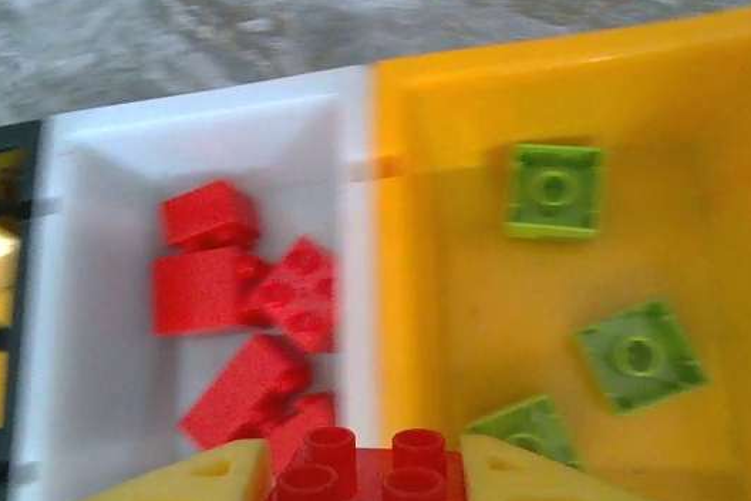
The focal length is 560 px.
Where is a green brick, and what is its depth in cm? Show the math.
Position in the image: (639, 356)
Edges: (594, 377), (686, 338)
Size in pixels = √((686 − 594)² + (377 − 338)²) = 100 px
True size ≈ 3.2 cm
Depth = focal length × true size / size in pixels = 560 × 3.2 / 100 = 17.9 cm
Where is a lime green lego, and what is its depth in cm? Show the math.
Position in the image: (556, 184)
Edges: (553, 236), (556, 145)
Size in pixels = √((556 − 553)² + (236 − 145)²) = 91 px
True size ≈ 3.3 cm
Depth = focal length × true size / size in pixels = 560 × 3.3 / 91 = 20.3 cm
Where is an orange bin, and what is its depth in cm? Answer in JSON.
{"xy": [693, 106], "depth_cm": 17.7}
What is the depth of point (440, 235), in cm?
22.8
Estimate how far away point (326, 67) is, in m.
0.264
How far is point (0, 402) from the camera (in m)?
0.185
